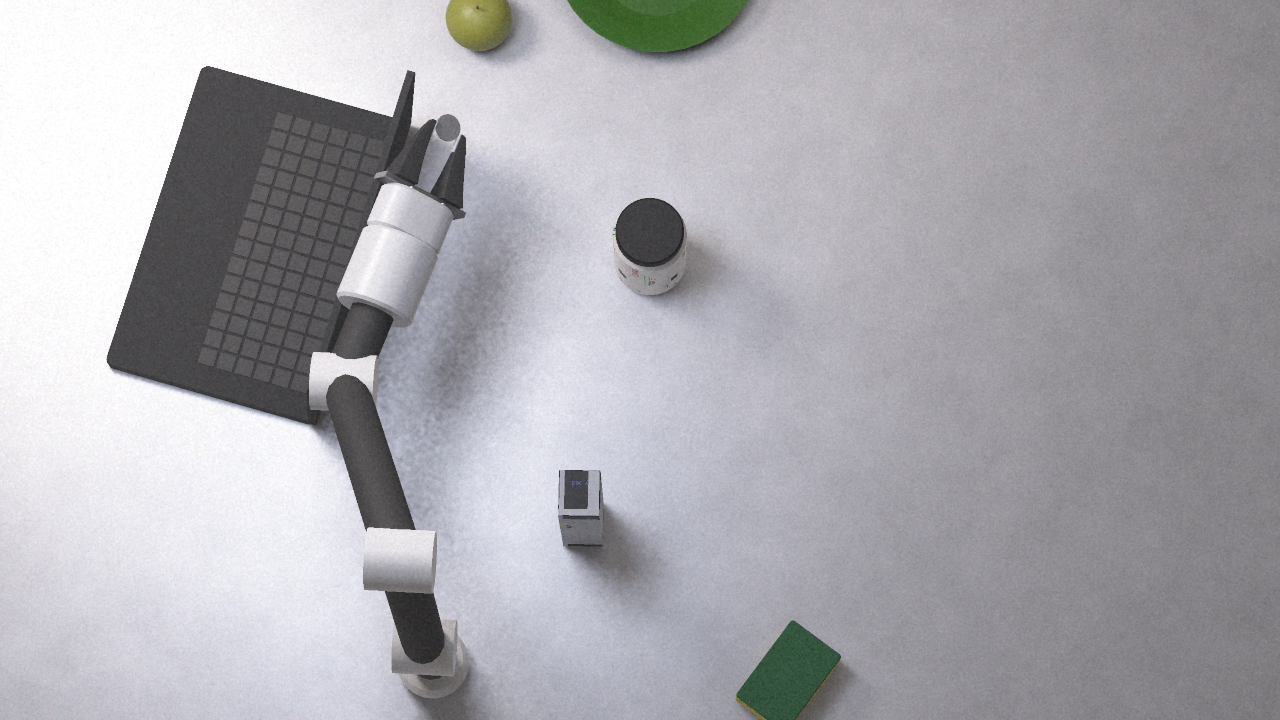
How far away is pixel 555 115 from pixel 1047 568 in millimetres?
659

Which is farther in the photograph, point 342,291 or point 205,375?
point 205,375

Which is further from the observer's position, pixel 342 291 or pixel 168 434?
pixel 168 434

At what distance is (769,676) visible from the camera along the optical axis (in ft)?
11.147

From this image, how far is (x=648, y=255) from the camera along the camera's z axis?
3390 millimetres

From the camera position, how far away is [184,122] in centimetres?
353.8

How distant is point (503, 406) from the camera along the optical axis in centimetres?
349.0

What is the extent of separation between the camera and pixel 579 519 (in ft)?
10.833

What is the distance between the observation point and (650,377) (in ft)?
11.468

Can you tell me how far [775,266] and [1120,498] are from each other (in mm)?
405

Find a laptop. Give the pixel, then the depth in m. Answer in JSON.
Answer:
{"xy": [254, 241], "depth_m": 3.513}

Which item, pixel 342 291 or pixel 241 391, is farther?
pixel 241 391

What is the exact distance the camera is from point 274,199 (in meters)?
3.520

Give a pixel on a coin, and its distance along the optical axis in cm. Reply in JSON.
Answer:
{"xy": [448, 127], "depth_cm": 325.7}

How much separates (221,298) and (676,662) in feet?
1.869

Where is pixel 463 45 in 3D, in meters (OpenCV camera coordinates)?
(-0.174, -0.310, 3.531)

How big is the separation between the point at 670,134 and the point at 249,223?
16.71 inches

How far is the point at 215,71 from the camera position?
354.8cm

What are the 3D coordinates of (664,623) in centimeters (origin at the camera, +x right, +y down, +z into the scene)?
(2.4, 25.4, 344.6)
